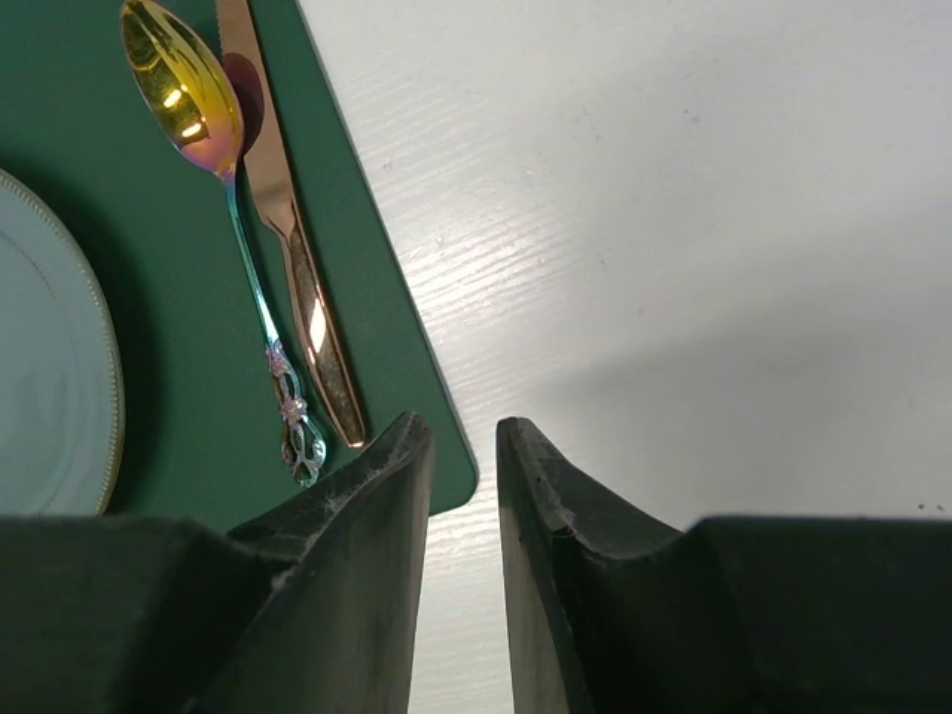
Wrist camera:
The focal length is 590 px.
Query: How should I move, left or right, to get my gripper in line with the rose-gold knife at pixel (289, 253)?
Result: Left.
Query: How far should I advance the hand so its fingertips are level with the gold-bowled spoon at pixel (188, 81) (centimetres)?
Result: Approx. 13.8 centimetres.
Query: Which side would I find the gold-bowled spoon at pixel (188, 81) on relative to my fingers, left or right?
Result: Left.
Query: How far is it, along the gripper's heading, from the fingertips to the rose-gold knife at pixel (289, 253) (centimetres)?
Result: Approx. 10.6 centimetres.
